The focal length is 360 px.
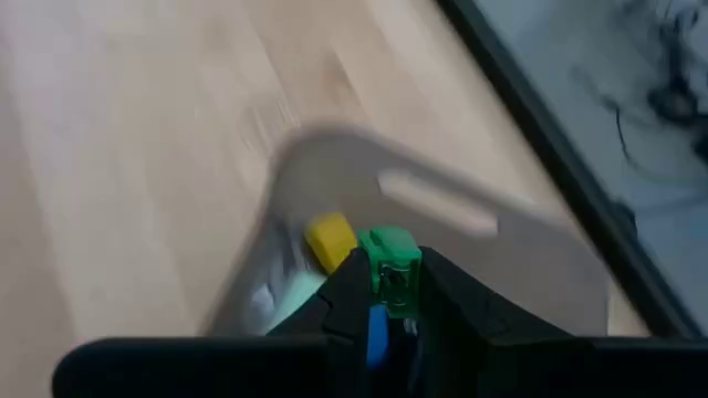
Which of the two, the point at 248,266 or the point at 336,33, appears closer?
the point at 248,266

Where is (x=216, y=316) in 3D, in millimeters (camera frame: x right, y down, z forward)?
(-68, 56, 175)

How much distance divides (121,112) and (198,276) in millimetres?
107

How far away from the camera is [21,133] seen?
0.185m

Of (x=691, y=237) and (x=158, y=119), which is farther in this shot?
(x=691, y=237)

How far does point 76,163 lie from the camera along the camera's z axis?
186mm

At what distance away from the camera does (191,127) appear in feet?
0.690

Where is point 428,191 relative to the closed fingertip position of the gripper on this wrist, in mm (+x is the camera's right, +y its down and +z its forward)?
(36, -25, 117)

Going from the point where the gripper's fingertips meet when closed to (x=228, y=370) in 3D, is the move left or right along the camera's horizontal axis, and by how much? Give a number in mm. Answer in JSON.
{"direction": "left", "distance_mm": 23}

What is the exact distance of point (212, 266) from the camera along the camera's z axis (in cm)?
18.4

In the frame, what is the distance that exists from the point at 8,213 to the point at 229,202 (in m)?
0.100

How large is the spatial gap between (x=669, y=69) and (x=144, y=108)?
2553mm

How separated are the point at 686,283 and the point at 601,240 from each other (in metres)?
1.612

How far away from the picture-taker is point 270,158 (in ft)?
0.696

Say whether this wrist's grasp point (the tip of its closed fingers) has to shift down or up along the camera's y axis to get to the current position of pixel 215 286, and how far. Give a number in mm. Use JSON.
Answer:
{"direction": "down", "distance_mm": 25}

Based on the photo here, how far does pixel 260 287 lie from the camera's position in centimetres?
18.3

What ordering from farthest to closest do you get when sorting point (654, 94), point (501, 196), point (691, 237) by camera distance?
point (654, 94), point (691, 237), point (501, 196)

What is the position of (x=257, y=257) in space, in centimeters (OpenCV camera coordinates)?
(-5.2, 2.9, 18.9)

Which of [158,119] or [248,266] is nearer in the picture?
[248,266]

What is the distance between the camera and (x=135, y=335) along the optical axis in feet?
0.539

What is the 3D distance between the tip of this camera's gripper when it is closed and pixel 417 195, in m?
0.118

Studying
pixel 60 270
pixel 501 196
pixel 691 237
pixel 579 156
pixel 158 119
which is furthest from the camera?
pixel 691 237

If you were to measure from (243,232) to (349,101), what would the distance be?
0.378 feet

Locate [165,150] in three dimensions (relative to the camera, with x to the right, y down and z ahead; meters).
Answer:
(-0.107, -0.029, 0.201)

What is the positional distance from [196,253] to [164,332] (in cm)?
3.9

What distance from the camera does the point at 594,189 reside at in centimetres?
25.4

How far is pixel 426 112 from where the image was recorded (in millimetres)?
260
